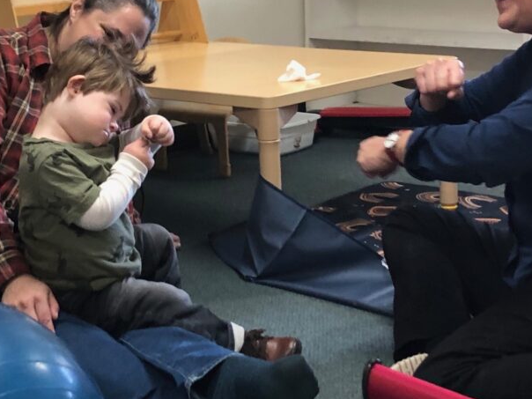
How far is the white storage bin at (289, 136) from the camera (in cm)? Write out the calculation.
Edge pixels: (228, 138), (315, 132)
True span ≈ 33.1 cm
Span in the image = sqrt((315 - 228)^2 + (138 - 132)^2) = 87 px
Focal length ≈ 1070 px
Distance = focal length * true span / span in the image = 1070 * 33.1 / 87 = 407.1 cm
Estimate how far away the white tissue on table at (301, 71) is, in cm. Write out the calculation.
Edge pixels: (278, 77), (320, 75)
True span ≈ 10.9 cm
Span in the image = sqrt((320 - 278)^2 + (77 - 75)^2) = 42 px
Distance = focal length * true span / span in the image = 1070 * 10.9 / 42 = 277.7 cm
